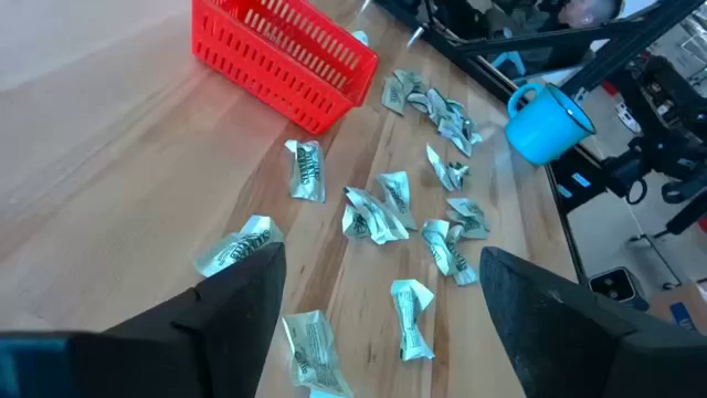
[request] What is the vector from the point where the gripper's fingertips close together to the packet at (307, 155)? Camera axes: x right, y down, z forward. Unit: inches.
[reply] (-2.0, -2.3, 7.3)
